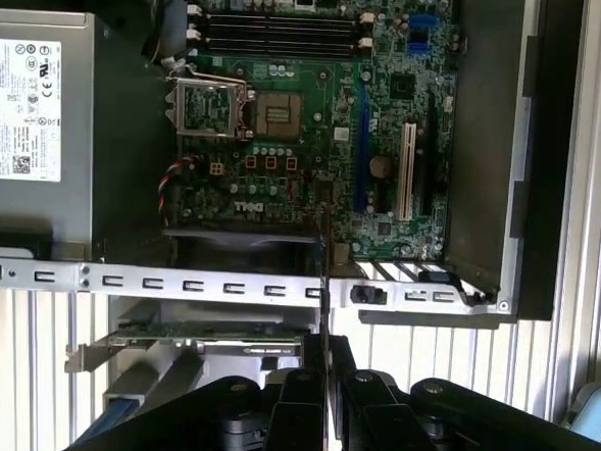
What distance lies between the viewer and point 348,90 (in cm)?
36.1

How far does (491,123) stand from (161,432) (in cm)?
28.1

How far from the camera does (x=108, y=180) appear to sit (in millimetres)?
245

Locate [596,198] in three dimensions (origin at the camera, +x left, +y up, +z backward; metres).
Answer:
(-0.283, 0.026, -0.385)

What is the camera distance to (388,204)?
0.370m

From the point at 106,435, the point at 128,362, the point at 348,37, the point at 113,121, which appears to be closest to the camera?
the point at 106,435

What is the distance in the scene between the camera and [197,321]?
36.2cm

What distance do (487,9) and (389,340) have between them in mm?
297

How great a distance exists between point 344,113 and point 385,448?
32.0 cm

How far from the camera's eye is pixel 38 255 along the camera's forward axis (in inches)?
8.62

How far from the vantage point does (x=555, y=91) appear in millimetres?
211

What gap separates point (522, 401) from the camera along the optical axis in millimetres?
405

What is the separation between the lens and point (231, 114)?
35.9 cm

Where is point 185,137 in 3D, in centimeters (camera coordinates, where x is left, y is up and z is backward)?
(10.4, 8.0, -36.2)

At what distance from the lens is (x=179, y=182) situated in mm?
369

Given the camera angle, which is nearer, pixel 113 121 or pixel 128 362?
pixel 113 121

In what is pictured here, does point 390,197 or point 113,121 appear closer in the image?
point 113,121

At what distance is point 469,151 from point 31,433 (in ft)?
1.634

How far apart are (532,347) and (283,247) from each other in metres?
0.310

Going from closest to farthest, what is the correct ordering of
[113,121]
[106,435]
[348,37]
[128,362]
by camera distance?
[106,435] < [113,121] < [348,37] < [128,362]

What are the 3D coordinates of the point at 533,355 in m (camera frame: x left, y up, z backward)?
(-0.231, -0.129, -0.400)

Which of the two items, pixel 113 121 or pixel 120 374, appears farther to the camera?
pixel 120 374

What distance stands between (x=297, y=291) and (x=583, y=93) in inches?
13.58
